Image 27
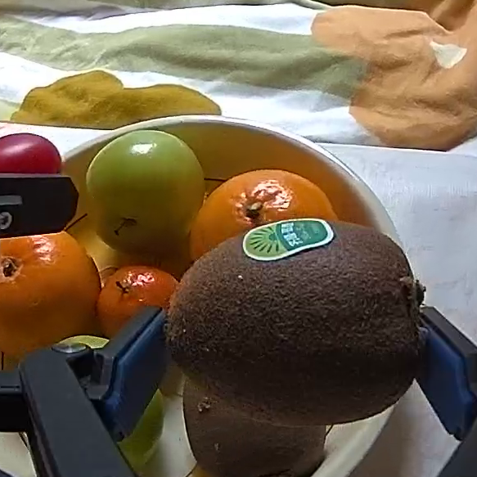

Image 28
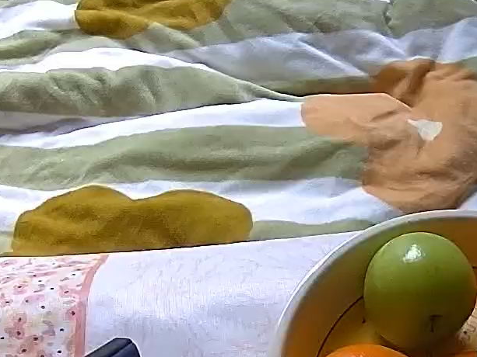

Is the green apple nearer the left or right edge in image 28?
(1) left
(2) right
2
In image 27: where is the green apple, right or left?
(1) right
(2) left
2
